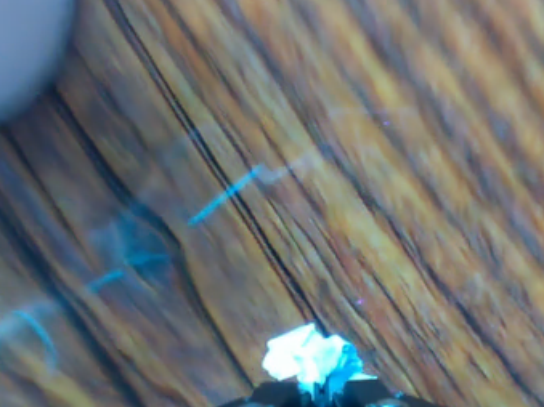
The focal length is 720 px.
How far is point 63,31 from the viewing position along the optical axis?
1.092ft

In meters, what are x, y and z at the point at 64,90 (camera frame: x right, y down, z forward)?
(-0.094, -0.052, 0.340)

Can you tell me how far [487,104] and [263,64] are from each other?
0.103 meters

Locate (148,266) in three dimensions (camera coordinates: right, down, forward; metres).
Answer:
(-0.058, 0.030, 0.349)

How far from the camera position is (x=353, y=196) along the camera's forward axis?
335 millimetres

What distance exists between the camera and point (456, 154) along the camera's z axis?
32.8 centimetres

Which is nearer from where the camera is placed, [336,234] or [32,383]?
[336,234]

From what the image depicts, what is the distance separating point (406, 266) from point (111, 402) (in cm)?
15.7

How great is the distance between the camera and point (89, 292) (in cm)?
35.3

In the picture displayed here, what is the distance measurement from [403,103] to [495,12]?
57mm

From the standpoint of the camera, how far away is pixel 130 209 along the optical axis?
34.6 centimetres

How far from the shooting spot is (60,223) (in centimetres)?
35.0

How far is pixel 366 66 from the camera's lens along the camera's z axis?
0.326m

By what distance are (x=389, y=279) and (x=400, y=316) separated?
19 mm

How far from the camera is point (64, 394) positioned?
36.2 centimetres

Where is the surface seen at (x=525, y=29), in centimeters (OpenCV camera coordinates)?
(11.4, -7.8, 31.7)

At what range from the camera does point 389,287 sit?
339 millimetres

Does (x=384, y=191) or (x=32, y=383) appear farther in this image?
(x=32, y=383)

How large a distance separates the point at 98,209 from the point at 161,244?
0.033 meters

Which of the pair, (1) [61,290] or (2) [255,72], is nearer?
(2) [255,72]

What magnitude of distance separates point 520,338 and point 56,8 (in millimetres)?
257
